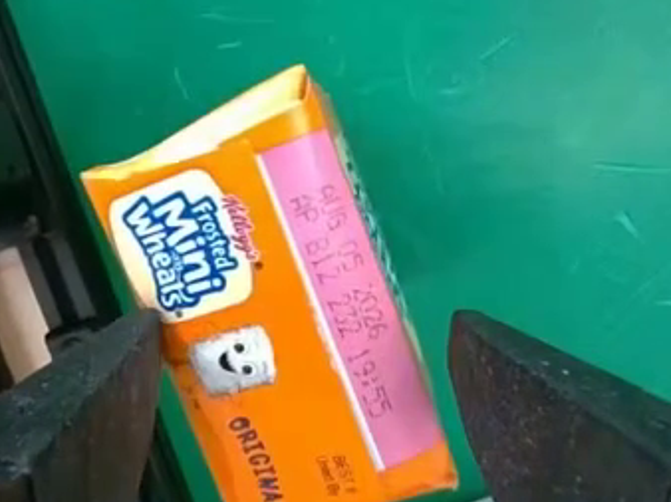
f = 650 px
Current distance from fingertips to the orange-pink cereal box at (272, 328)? 0.9 centimeters
